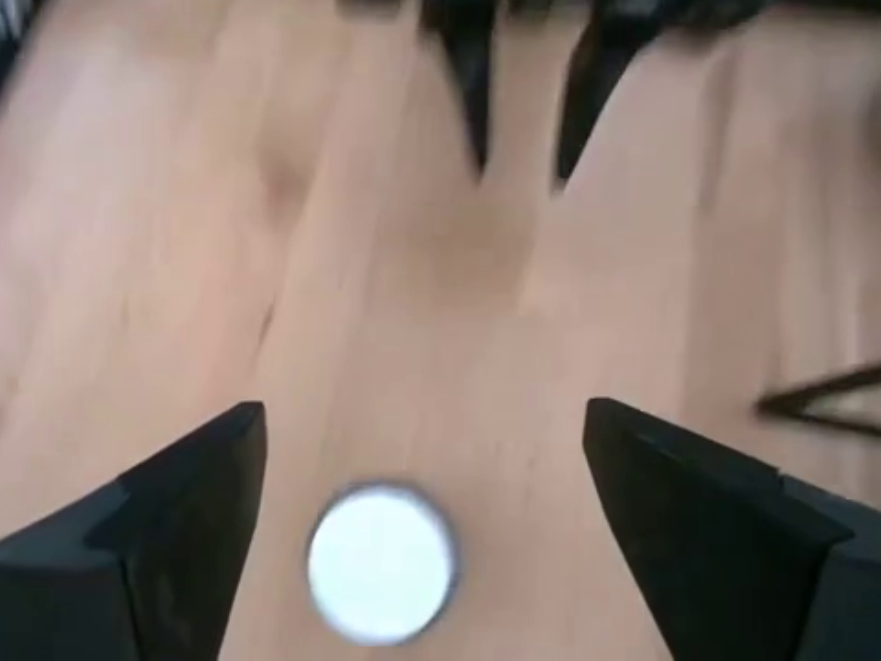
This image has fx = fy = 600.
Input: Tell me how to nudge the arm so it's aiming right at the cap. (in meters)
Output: left: 0.009, down: 0.089
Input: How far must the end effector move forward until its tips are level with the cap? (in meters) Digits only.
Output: 0.067
